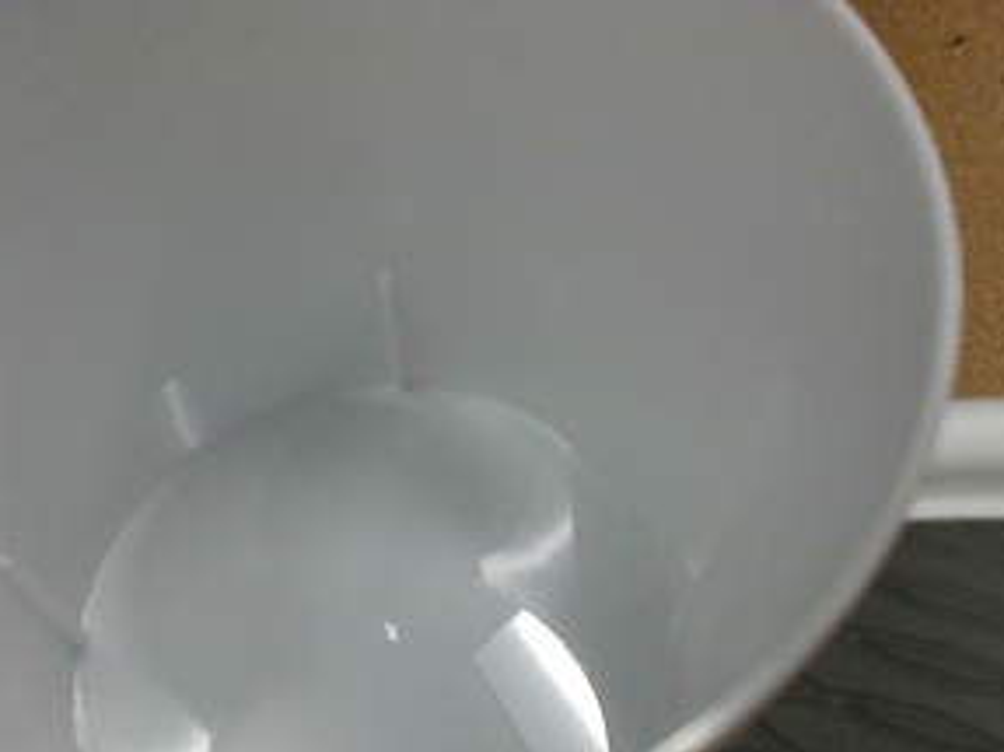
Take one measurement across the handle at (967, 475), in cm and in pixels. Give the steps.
Real span ≈ 1.8 cm
Edges: (967, 400), (967, 519)
Span in pixels = 519 − 400 = 119 px
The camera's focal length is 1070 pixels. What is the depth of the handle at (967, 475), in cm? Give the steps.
Distance = focal length × real span / span in pixels = 1070 × 1.8 / 119 = 16.2 cm
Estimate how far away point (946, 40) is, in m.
0.502
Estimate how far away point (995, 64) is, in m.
0.487
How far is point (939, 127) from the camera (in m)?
0.469
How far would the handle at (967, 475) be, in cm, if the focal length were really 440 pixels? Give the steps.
Distance = focal length × real span / span in pixels = 440 × 1.8 / 119 = 6.7 cm
